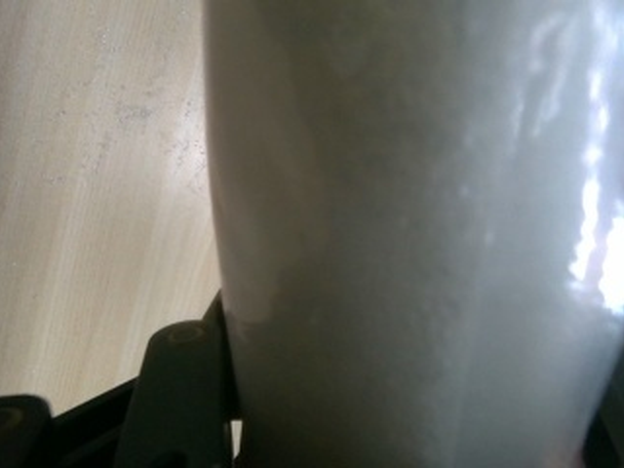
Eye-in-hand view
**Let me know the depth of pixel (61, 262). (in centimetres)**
approximately 17.0 centimetres

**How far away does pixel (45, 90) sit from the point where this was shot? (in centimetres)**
approximately 14.5 centimetres

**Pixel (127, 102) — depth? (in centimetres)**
approximately 18.0 centimetres

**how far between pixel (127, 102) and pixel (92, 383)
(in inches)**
approximately 5.2 inches

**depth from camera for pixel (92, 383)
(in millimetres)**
approximately 207 millimetres

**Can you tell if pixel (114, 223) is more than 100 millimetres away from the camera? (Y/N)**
Y

